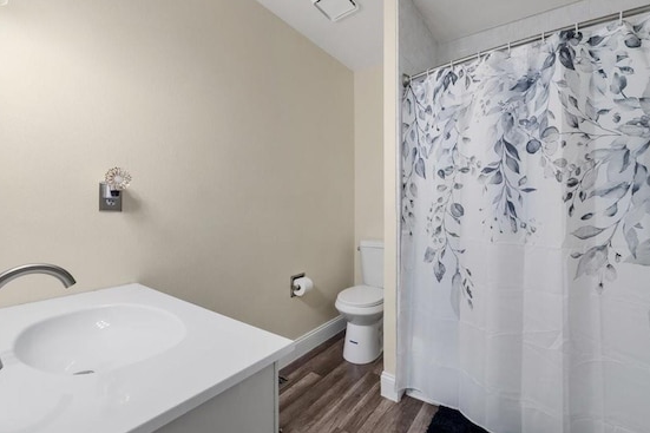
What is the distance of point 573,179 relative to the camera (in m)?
1.16

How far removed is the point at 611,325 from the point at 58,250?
2033 mm

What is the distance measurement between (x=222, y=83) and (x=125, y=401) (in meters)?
1.48

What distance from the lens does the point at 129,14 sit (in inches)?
48.1

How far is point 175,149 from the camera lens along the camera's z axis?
1394 millimetres

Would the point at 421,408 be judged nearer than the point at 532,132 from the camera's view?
No

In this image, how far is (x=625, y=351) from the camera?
1.10m

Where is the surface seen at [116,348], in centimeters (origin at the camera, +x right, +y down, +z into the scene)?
(-66, 42, 97)

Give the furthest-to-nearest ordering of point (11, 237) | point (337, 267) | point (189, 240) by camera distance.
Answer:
point (337, 267) → point (189, 240) → point (11, 237)

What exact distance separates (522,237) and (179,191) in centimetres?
155

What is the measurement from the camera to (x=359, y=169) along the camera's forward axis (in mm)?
2584

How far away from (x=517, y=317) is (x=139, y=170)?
175 cm

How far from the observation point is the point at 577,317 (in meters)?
1.19

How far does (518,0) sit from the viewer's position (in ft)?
5.68

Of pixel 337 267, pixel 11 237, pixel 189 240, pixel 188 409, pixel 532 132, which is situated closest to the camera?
pixel 188 409

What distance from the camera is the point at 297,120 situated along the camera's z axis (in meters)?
2.02

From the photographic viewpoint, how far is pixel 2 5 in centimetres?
94

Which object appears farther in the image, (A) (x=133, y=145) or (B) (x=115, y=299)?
(A) (x=133, y=145)

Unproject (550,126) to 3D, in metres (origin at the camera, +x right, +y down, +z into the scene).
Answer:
(0.92, -0.37, 1.19)

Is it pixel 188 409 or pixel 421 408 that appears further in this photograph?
pixel 421 408

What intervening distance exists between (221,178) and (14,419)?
122 centimetres

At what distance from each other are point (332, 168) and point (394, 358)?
54.2 inches

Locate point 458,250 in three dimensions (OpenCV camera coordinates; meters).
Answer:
(0.65, 0.16, 1.47)
